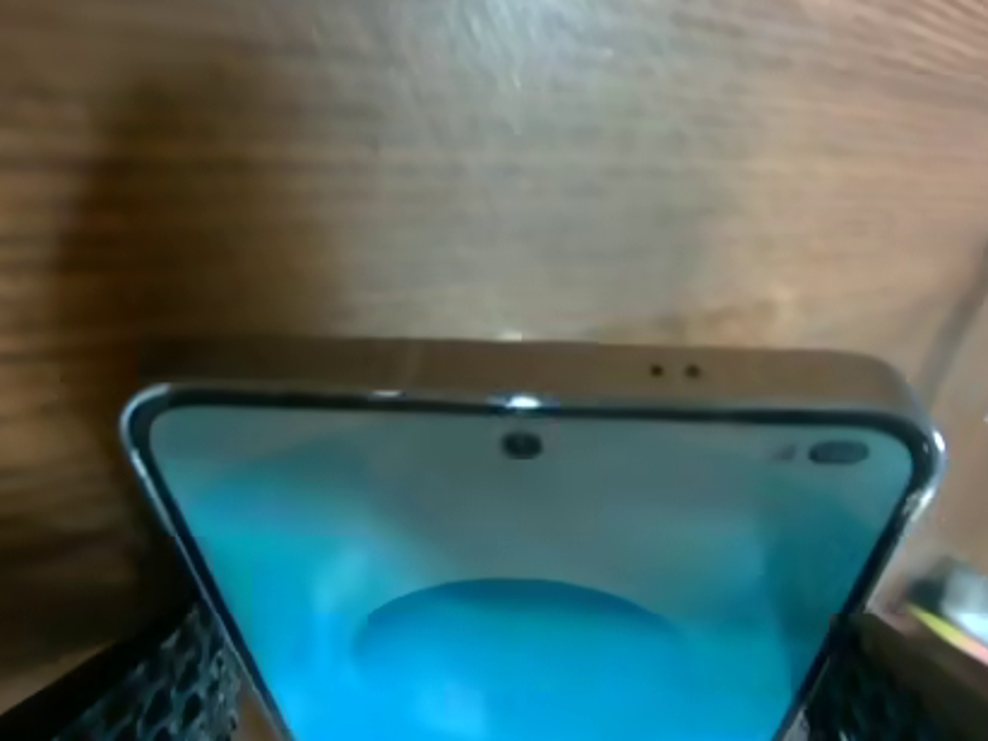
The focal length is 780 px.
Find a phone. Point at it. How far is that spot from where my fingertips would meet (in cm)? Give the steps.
Where the fingertips would meet: at (516, 632), depth ≈ 9.5 cm
Phone: at (534, 544), depth ≈ 7.5 cm
Ahead = object depth - fingertip depth = 7.5 - 9.5 = -2.0 cm
Right of the fingertips ≈ 0.2 cm
Down from the fingertips ≈ -1.6 cm
Total distance = sqrt(ahead^2 + right^2 + down^2) = sqrt((-2.0)^2 + 0.2^2 + (-1.6)^2) = 2.6 cm
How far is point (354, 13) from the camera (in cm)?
6.7
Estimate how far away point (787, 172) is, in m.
0.131
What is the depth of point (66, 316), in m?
0.065
